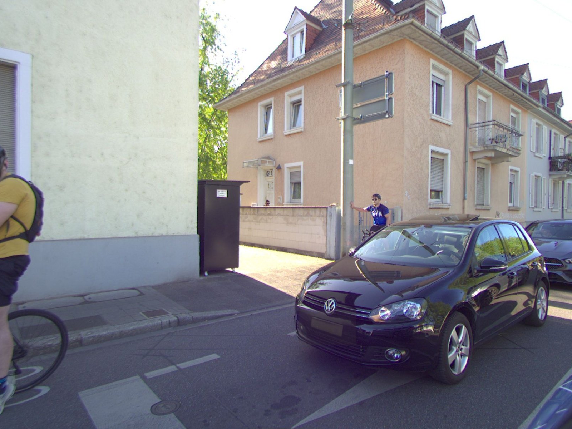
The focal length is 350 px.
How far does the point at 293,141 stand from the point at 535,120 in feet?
49.6

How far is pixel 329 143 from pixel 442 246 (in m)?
10.1

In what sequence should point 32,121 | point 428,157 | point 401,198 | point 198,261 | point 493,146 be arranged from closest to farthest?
1. point 32,121
2. point 198,261
3. point 401,198
4. point 428,157
5. point 493,146

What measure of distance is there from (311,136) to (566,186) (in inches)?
855

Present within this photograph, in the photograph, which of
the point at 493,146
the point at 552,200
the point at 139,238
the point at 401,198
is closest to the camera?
the point at 139,238

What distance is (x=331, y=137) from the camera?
47.9ft

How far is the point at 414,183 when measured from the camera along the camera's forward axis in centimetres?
1252

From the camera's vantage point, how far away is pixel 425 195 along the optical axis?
13031 millimetres

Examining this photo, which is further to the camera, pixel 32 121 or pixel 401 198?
pixel 401 198

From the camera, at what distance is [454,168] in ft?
47.2

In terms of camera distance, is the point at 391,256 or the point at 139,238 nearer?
the point at 391,256

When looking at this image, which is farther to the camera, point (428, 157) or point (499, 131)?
point (499, 131)

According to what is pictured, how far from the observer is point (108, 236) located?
6.14m

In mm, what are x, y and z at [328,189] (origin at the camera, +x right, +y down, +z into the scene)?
(1760, -991, 14808)

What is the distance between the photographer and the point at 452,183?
14325mm

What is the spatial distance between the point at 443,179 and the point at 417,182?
2403 millimetres

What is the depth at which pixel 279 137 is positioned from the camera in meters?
17.2

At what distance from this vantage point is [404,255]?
4493mm

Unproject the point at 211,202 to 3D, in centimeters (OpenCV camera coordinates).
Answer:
(-157, -24, 747)

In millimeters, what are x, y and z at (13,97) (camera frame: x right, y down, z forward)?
(-4163, -1711, 5391)

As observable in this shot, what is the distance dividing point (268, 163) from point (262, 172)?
1.41m

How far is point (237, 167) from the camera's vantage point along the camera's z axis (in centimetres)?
2017

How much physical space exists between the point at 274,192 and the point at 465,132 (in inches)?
349
